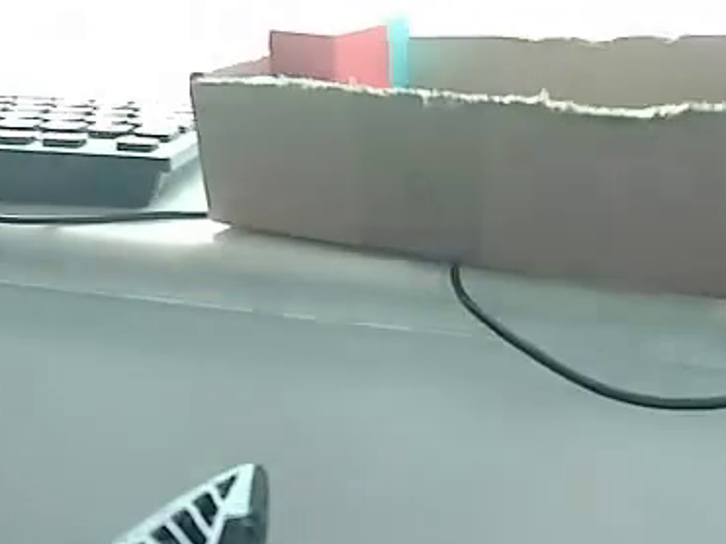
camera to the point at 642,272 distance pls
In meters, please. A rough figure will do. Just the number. 0.26
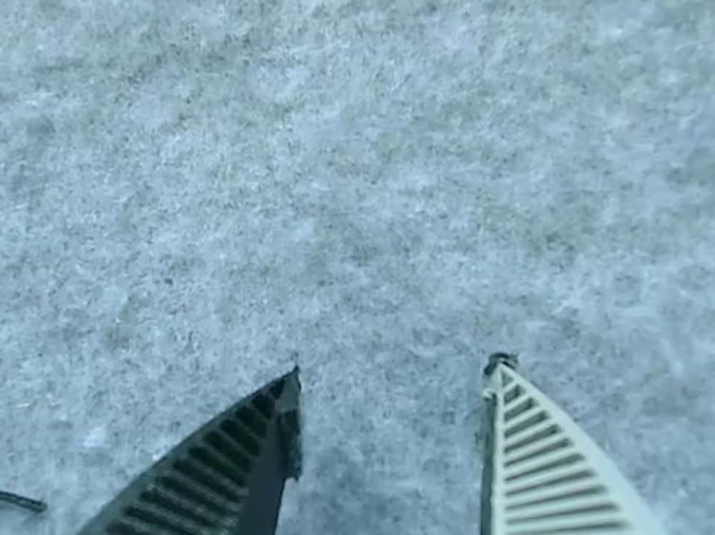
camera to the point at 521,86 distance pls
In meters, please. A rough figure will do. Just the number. 0.14
